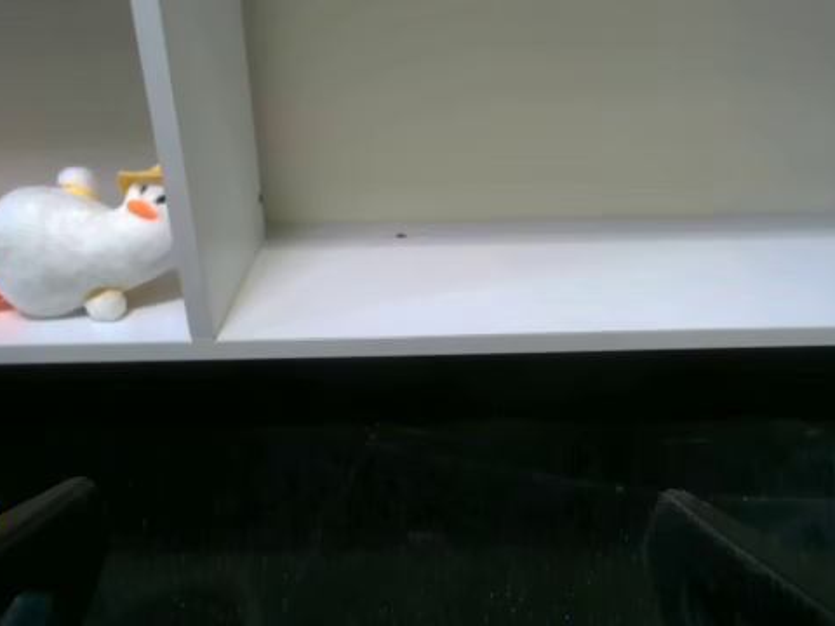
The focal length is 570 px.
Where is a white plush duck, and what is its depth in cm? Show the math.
Position in the image: (75, 251)
Edge pixels: (33, 189), (36, 316)
Apparent size = √((36 - 33)² + (316 - 189)²) = 127 px
True size ≈ 7.4 cm
Distance from the camera = focal length × true size / apparent size = 570 × 7.4 / 127 = 33.2 cm
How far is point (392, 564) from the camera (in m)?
0.285
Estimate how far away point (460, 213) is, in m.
0.481
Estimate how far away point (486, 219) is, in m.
0.484
